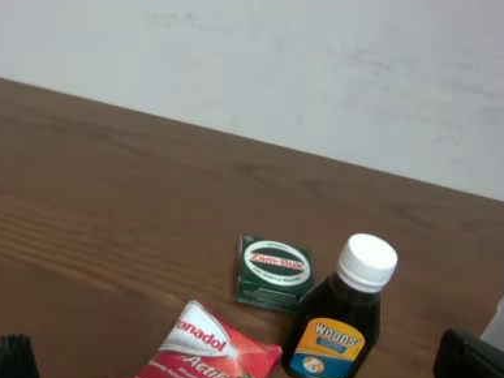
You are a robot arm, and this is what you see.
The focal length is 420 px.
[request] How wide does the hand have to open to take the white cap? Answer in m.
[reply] 0.028 m
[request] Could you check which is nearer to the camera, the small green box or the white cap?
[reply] the white cap
